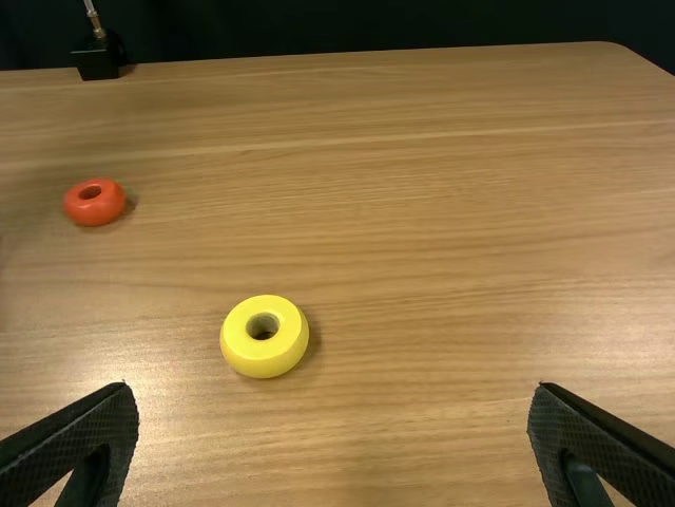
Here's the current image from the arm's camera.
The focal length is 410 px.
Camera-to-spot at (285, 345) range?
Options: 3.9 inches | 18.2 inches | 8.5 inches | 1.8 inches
8.5 inches
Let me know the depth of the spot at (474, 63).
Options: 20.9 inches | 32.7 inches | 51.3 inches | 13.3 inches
20.9 inches
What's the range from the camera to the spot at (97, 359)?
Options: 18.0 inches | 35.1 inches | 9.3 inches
9.3 inches
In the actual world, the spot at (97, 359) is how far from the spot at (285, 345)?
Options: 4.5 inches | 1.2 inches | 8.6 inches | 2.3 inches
4.5 inches
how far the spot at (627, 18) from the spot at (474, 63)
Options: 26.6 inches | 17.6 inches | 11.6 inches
11.6 inches
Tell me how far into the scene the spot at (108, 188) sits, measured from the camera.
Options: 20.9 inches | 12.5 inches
12.5 inches
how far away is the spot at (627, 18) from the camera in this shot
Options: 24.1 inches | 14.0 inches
24.1 inches
